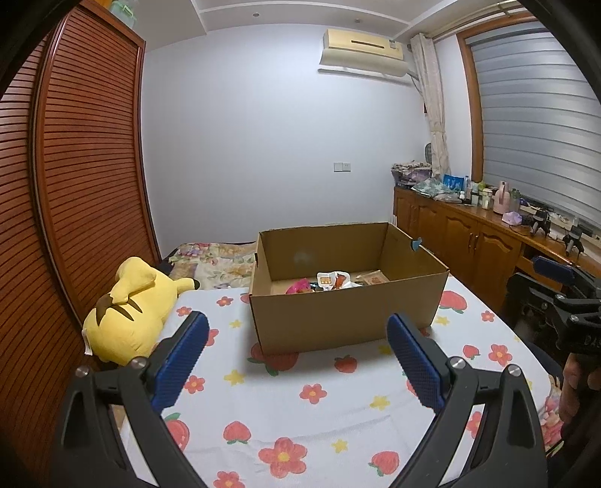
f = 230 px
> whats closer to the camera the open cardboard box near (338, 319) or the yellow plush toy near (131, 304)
the open cardboard box
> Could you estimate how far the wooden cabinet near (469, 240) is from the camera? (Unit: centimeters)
128.4 centimeters
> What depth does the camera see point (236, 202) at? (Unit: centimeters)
210.7 centimeters
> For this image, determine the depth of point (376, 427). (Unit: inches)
8.3 inches
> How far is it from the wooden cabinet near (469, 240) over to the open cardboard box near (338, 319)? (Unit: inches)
58.9 inches
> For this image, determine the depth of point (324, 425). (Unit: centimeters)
22.3 centimeters
